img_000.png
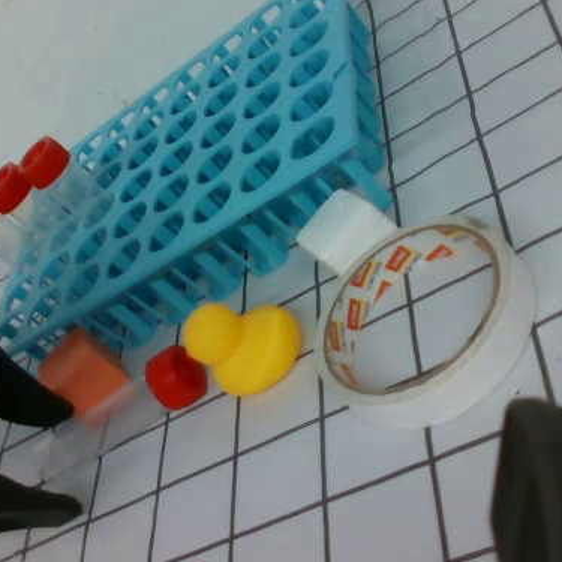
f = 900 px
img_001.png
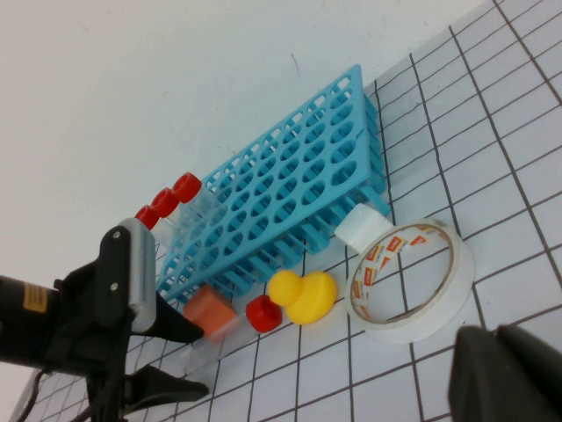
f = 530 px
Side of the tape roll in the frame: right.
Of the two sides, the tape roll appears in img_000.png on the right.
